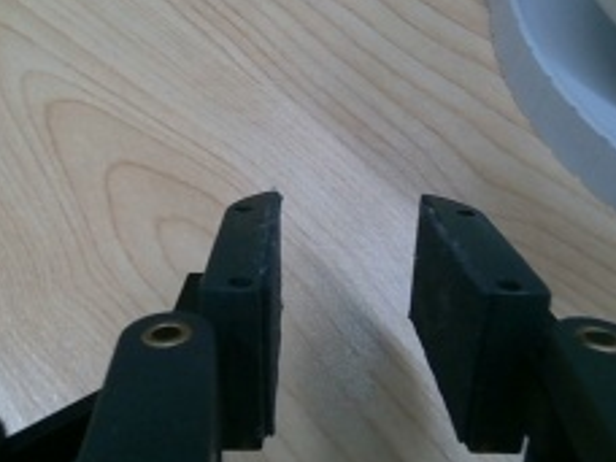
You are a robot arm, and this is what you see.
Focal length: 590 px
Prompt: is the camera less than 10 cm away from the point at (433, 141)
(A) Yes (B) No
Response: B

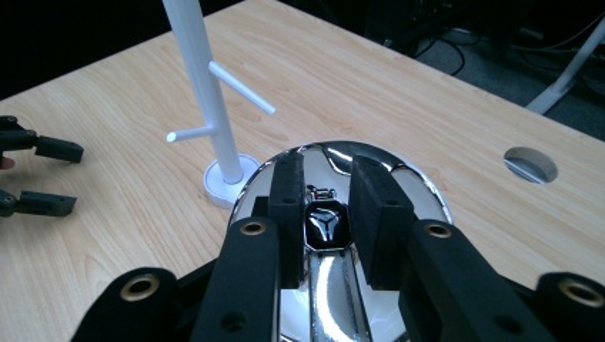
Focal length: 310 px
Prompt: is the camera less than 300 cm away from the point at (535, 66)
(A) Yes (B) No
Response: A

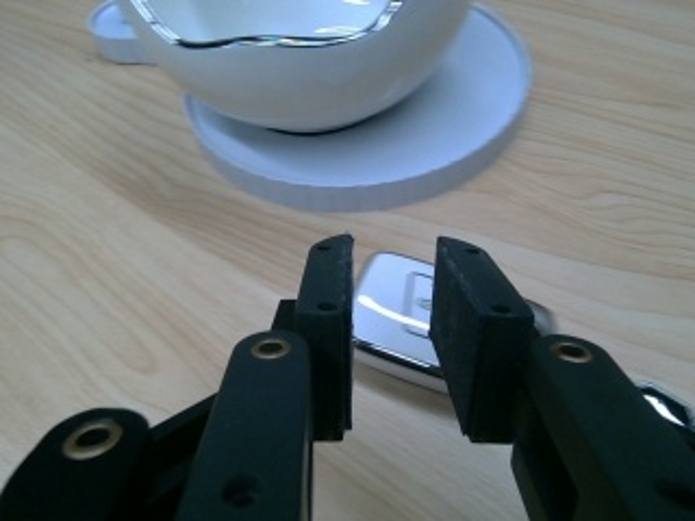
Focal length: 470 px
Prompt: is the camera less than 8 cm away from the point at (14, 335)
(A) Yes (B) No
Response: B

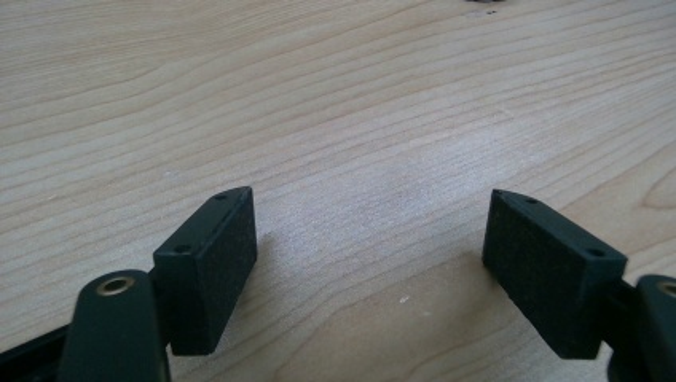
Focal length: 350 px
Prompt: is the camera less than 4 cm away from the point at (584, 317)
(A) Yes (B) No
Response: B

